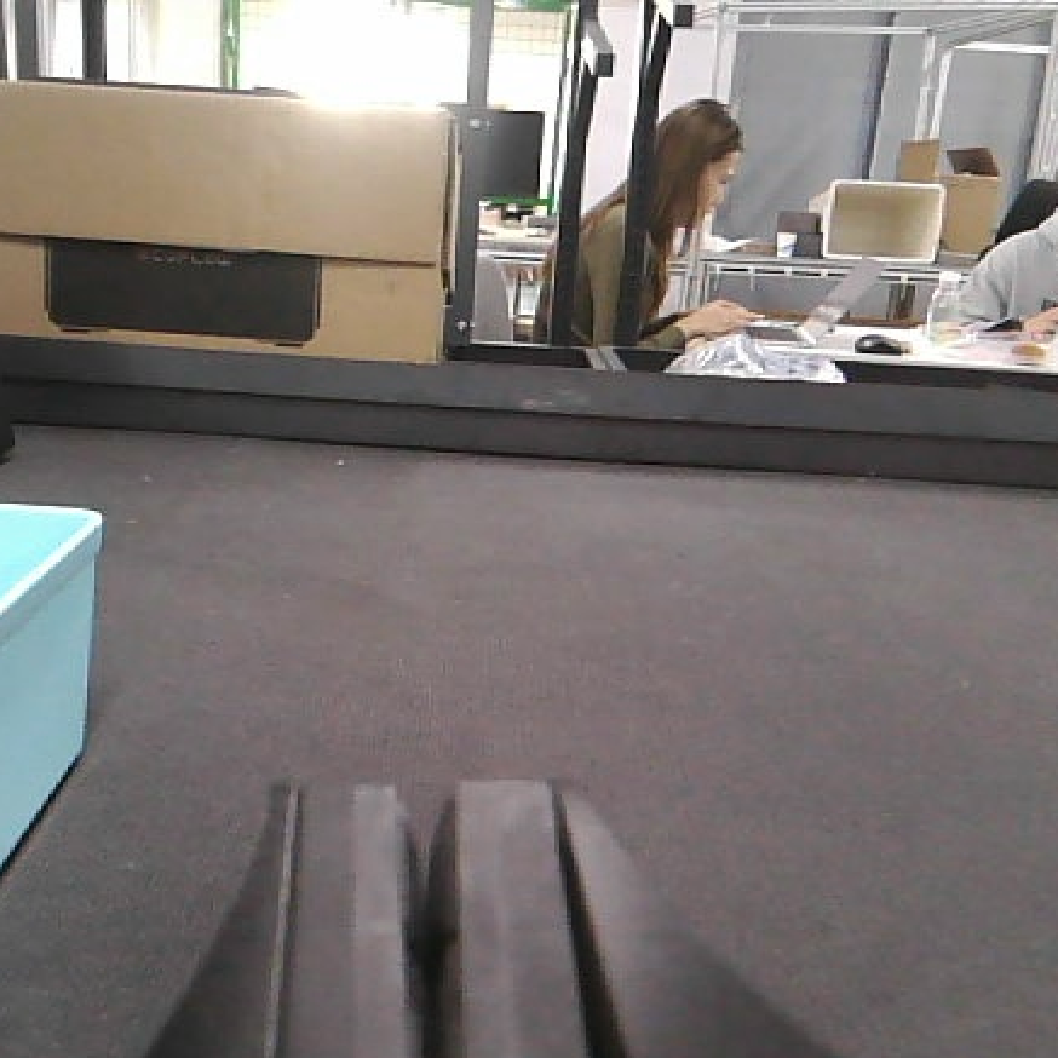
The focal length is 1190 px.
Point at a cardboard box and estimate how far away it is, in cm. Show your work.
Location: (267, 223)
Opposite edges: (171, 345), (188, 89)
Span in the image = √((188 - 171)² + (345 - 89)²) = 257 px
Actual span ≈ 22.2 cm
Depth = focal length × actual span / span in the image = 1190 × 22.2 / 257 = 102.8 cm
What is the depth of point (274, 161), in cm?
104.7
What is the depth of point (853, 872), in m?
0.437
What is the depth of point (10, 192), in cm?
104.9
